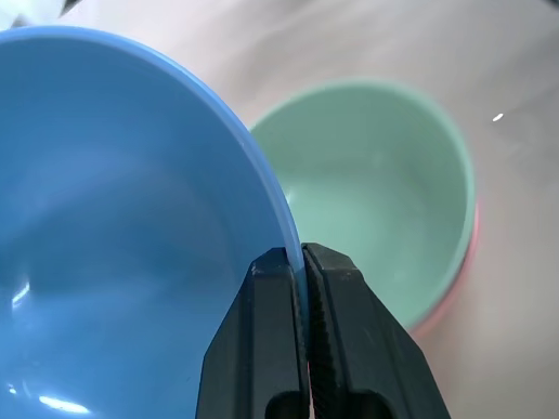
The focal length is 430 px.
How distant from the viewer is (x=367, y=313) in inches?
2.74

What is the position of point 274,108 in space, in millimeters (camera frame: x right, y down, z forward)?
(-3, -60, 258)

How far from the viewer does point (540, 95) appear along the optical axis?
0.760ft

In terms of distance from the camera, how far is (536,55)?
0.243 metres

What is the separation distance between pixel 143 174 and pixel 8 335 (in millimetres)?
74

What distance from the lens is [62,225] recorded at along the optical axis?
0.136m

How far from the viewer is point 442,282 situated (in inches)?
7.52

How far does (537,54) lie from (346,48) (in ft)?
0.399

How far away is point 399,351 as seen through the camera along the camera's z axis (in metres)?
0.065

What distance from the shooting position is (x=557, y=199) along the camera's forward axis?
20.4 cm

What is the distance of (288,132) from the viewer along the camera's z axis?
0.255 metres

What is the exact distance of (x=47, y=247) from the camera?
0.452 ft

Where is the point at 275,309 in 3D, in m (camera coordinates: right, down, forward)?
(-0.001, 0.017, 0.070)

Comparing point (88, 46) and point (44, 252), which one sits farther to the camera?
point (44, 252)

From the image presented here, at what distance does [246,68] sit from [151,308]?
0.271m

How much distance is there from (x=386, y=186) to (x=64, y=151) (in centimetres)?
15.6

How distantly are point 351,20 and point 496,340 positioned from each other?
0.245m

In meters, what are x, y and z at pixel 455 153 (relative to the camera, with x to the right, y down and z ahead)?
(0.085, -0.027, 0.211)

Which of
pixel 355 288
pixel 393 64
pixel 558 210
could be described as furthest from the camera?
pixel 393 64

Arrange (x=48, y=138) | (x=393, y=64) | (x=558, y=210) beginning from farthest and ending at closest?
(x=393, y=64) > (x=558, y=210) > (x=48, y=138)

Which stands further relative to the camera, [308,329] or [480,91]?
[480,91]

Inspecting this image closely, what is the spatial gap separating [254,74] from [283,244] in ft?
0.949

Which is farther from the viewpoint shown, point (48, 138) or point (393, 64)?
point (393, 64)
